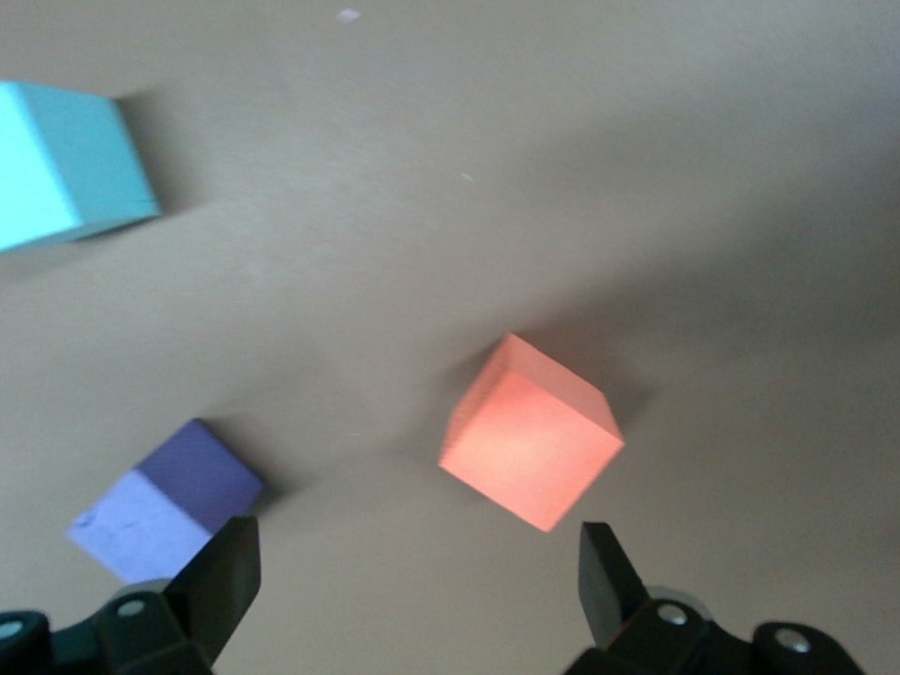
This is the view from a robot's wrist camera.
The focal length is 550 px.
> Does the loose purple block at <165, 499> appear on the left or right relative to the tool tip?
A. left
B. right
A. left
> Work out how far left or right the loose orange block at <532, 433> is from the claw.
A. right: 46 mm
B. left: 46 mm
A. right: 46 mm
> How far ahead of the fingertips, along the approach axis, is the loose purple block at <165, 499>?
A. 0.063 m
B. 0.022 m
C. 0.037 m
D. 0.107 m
D. 0.107 m
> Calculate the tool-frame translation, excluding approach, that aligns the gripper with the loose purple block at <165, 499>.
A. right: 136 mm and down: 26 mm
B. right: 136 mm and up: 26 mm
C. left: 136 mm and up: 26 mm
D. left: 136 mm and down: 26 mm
D. left: 136 mm and down: 26 mm
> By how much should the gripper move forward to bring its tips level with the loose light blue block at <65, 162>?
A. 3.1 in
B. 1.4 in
A. 3.1 in
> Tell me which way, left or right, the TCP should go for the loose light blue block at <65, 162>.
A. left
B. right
A. left
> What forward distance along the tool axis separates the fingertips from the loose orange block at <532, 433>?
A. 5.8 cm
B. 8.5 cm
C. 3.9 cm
B. 8.5 cm
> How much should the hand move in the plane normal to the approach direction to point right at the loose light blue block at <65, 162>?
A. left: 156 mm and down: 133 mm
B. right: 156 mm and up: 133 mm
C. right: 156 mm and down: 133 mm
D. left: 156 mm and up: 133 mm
D. left: 156 mm and up: 133 mm
